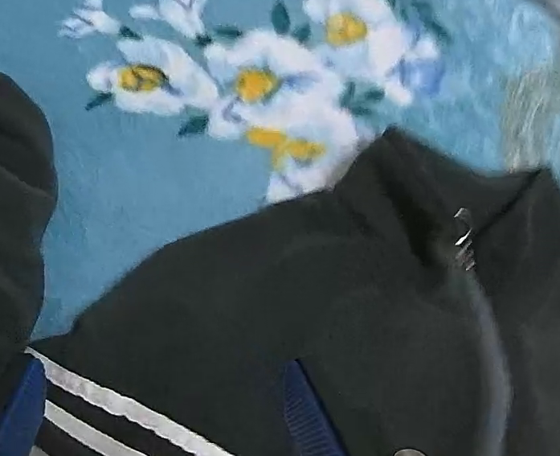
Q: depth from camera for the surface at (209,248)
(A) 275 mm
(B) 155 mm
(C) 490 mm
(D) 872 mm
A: A
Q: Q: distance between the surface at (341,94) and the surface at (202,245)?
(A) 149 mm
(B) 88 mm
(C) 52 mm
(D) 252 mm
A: A
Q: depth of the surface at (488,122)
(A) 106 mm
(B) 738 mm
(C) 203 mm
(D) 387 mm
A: D
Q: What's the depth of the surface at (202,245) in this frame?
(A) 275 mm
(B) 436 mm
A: A
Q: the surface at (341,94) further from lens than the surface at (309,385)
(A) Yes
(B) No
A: A
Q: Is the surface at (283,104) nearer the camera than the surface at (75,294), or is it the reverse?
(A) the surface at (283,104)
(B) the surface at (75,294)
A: B
